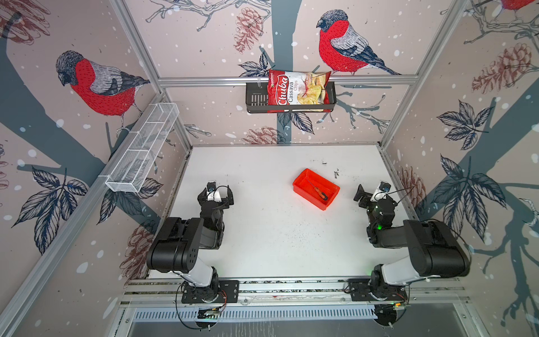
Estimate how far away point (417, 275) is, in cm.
49.0
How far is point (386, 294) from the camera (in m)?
0.69
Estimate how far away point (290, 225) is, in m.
0.91
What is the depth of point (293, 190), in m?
1.02
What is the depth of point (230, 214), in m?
0.94
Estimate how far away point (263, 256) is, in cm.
83.1
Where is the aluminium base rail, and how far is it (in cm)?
(265, 292), 75.9 cm
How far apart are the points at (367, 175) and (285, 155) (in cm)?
46.2
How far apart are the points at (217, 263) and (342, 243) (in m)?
0.53
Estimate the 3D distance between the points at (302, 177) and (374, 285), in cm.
52.7
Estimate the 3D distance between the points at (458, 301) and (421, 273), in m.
0.50
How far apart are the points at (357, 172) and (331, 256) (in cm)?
47.6
